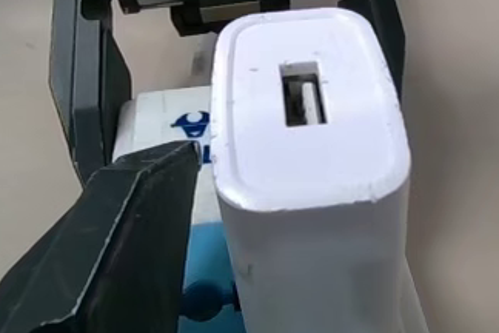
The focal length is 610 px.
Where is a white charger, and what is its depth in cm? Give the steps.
Location: (310, 137)
Opposite edges: (222, 212), (407, 194)
Apparent size = √((407 − 222)² + (212 − 194)²) = 186 px
Actual size ≈ 2.5 cm
Depth = focal length × actual size / apparent size = 610 × 2.5 / 186 = 8.2 cm
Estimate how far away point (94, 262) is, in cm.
6.4
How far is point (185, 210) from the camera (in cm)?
10.2
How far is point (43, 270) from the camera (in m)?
0.06
